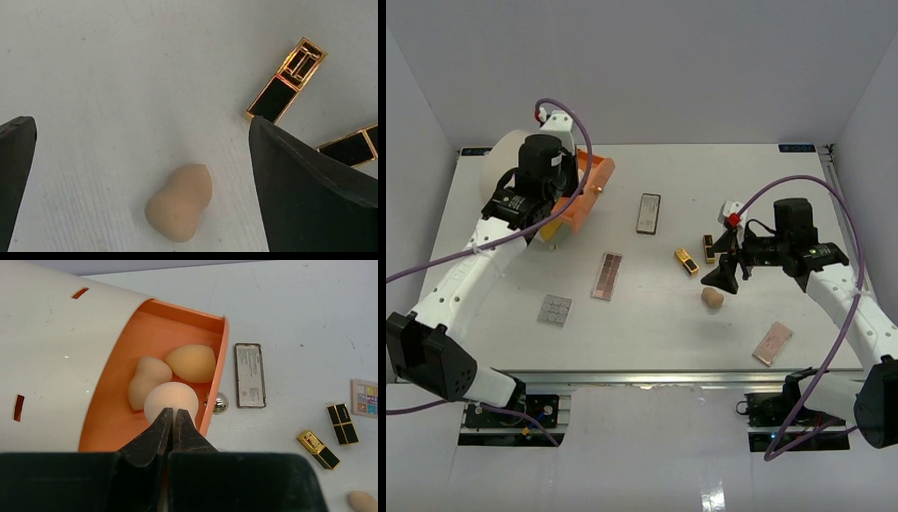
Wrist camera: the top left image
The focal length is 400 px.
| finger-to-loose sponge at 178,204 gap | 0.139 m |
